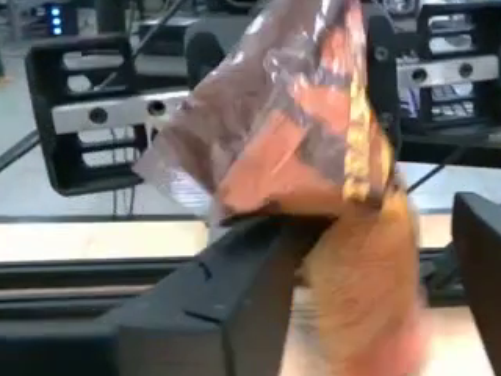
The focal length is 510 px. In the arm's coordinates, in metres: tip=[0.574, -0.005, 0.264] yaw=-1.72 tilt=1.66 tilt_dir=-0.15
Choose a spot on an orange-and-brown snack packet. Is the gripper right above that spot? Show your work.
Orange-and-brown snack packet: at (290, 152)
Spot straight below the gripper: (368, 256)
Error right in the picture ≈ -0.017 m
Error up in the picture ≈ -0.011 m (measured in the arm's xy plane; from this camera angle, the point appears above the landing spot)
Picture right, in the arm's axes = (cos(yaw), sin(yaw)) = (cos(-1.72), sin(-1.72)) = (-0.149, -0.989)
Picture up, in the arm's axes = (-sin(yaw), cos(yaw)) = (0.989, -0.149)
Move = error right × picture right + error up × picture up = -0.017 × (-0.149, -0.989) + (-0.011) × (0.989, -0.149) = (-0.008, 0.018) m
New position = tip + move = (0.574, -0.005) + (-0.008, 0.018) = (0.566, 0.013) m
Length of the move = √((-0.008)² + 0.018²) = 0.01970 m
Lined up (within 0.02 m)? 0.01970 < 0.02, so yes
